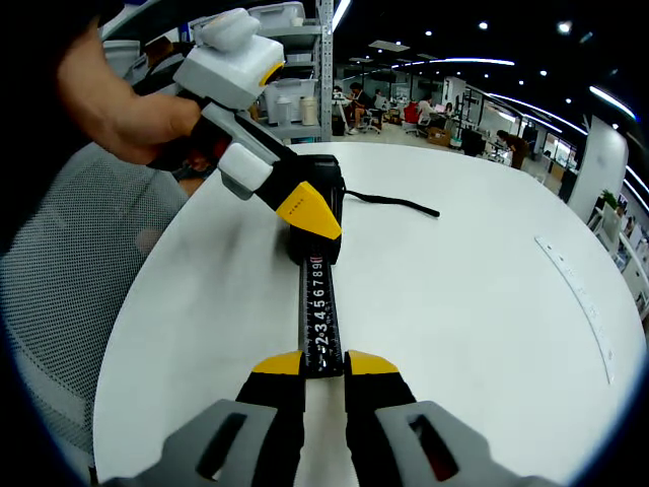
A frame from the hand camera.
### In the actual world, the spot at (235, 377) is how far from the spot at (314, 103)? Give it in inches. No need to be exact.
43

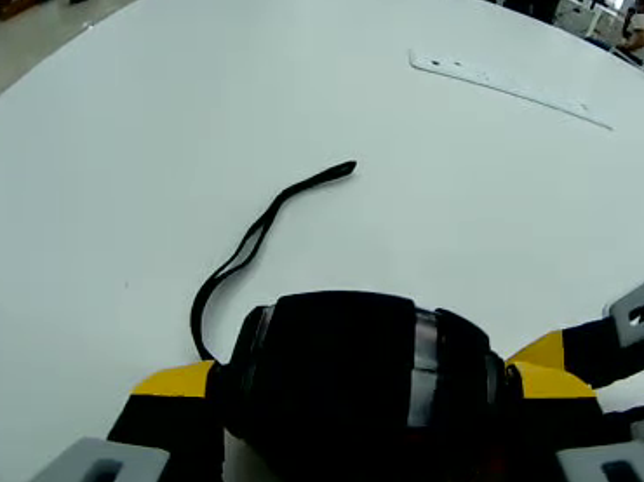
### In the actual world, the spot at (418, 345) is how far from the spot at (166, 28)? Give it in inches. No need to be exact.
18

